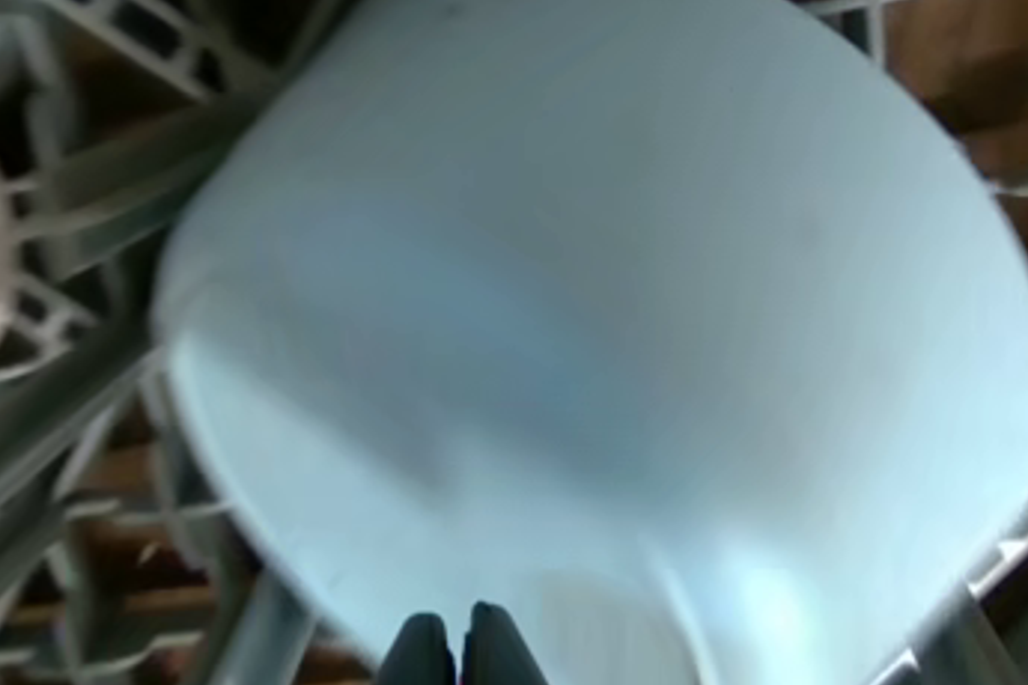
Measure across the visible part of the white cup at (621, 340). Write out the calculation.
Real size ≈ 10.5 cm
Opposite edges: (352, 637), (871, 66)
Size in the image = √((871 - 352)² + (637 - 66)²) = 772 px
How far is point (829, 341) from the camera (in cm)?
12.7
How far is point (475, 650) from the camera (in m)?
0.083
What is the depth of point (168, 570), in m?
0.234
